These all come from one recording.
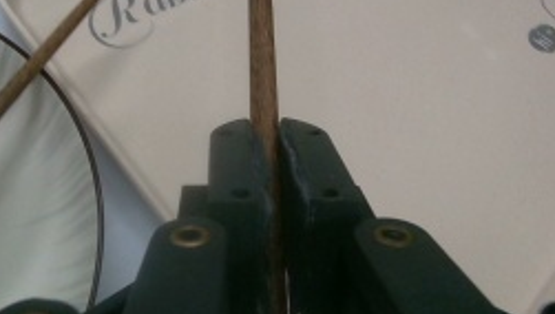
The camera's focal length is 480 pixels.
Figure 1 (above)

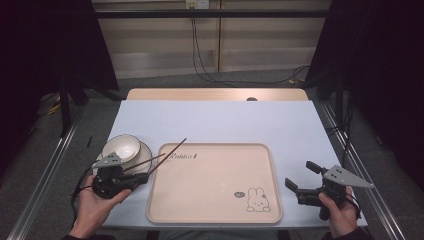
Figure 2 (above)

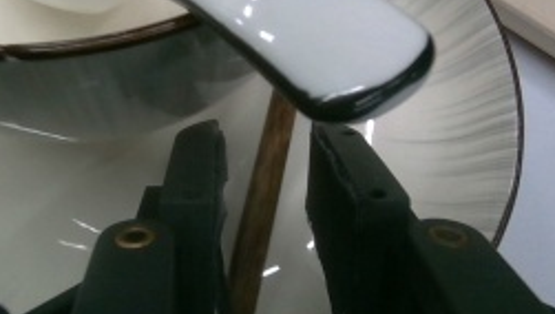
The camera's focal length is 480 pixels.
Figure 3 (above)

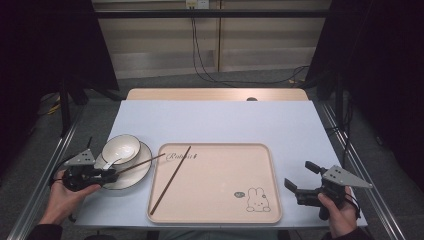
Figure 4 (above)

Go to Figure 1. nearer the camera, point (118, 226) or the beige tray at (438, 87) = point (118, 226)
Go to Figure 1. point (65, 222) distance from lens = 14.3 centimeters
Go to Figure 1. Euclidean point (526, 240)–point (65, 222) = 19.4 centimeters
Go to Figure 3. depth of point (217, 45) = 7.3 centimeters
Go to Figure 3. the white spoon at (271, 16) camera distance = 5.4 centimeters
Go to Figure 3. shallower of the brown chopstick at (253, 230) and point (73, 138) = point (73, 138)
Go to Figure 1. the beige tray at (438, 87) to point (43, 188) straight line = 19.7 centimeters
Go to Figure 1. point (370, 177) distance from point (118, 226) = 10.8 centimeters
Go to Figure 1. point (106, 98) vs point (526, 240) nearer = point (106, 98)
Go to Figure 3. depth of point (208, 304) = 6.9 centimeters
